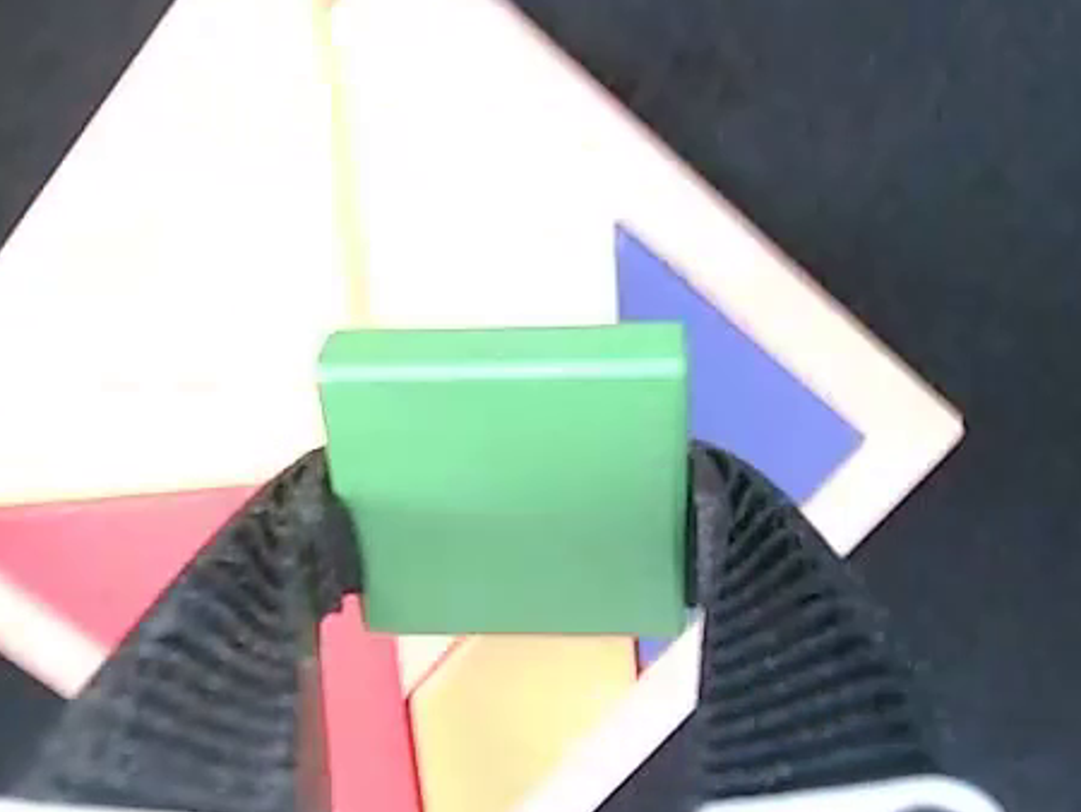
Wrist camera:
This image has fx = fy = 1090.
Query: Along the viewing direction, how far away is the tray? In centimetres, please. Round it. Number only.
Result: 16
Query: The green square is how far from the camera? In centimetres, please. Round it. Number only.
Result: 12
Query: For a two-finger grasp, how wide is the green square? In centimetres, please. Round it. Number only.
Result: 4
